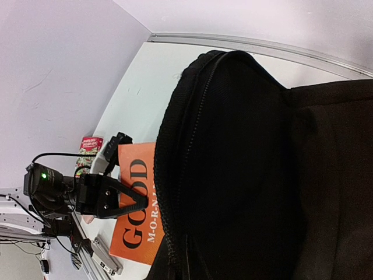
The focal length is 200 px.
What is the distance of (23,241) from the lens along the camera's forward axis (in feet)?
2.082

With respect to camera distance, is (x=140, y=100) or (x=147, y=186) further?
(x=140, y=100)

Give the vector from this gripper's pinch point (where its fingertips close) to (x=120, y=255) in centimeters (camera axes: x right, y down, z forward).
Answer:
(-8.9, 11.2, 15.0)

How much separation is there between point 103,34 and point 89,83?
0.607 ft

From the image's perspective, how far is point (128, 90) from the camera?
0.661m

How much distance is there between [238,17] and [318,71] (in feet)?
0.703

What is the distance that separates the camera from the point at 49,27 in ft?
1.562

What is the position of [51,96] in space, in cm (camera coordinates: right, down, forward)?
(-45.2, -15.1, 58.2)

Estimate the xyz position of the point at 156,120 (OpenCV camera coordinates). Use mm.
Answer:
(-69, -54, 527)

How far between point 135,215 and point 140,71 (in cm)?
52.2

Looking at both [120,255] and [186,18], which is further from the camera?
[186,18]

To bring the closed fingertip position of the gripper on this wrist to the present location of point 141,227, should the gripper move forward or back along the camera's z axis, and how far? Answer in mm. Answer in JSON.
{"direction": "forward", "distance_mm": 163}

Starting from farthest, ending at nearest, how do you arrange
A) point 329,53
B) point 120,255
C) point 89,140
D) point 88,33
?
point 89,140, point 88,33, point 329,53, point 120,255

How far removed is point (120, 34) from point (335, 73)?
0.692m

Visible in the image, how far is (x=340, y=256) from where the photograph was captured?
16.2cm

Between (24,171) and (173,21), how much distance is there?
0.759 m

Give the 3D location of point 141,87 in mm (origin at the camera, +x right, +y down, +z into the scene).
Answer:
(-129, -167, 618)

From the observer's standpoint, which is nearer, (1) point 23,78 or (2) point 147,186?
(2) point 147,186

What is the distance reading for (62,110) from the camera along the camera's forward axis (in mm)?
630

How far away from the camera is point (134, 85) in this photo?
0.645 m

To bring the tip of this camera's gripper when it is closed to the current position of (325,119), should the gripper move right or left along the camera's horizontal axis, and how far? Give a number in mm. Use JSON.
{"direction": "right", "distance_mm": 195}

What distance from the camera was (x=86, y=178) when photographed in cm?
27.8

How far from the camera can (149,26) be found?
677 millimetres

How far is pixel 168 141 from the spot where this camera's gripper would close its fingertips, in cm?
5.2

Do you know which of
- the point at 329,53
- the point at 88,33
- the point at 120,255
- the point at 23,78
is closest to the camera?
the point at 120,255

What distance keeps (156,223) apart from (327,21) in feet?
1.387

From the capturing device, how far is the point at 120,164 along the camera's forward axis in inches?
11.70
